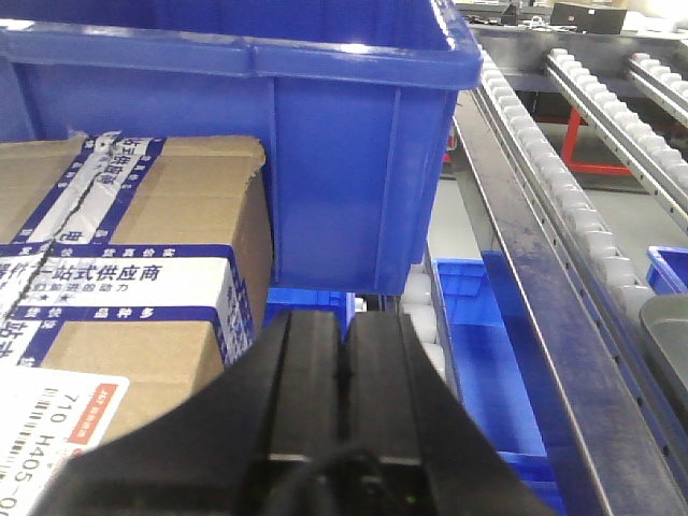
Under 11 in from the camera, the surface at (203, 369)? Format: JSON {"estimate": true}
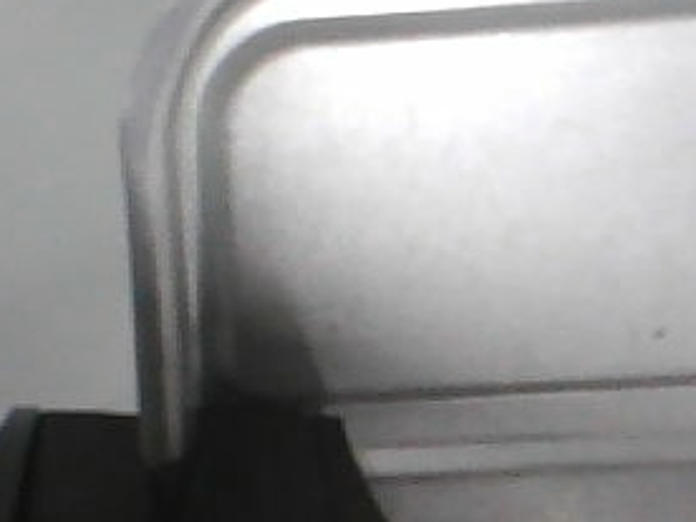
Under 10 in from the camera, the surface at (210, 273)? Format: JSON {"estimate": true}
